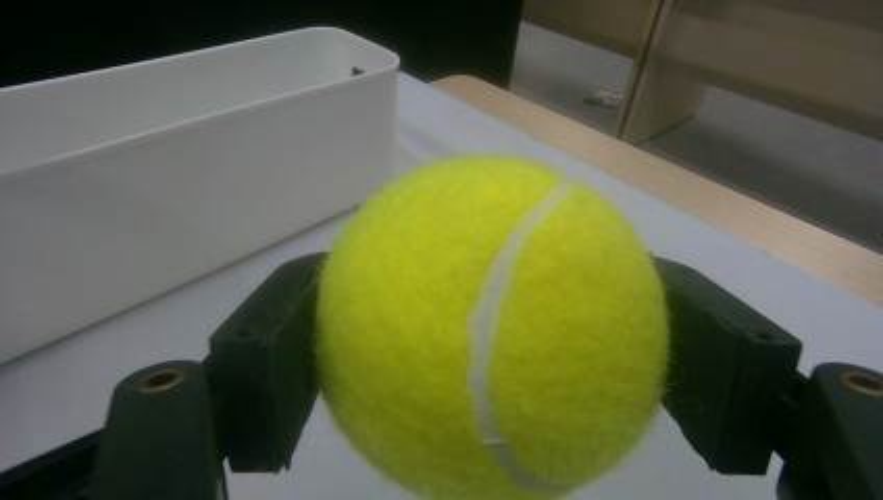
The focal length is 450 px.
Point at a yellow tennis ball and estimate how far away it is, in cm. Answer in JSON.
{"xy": [492, 344], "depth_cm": 6.5}
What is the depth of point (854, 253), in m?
0.334
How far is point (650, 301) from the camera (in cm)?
7.5
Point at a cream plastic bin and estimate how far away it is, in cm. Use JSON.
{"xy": [180, 157], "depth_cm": 21.6}
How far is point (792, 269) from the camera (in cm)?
28.8
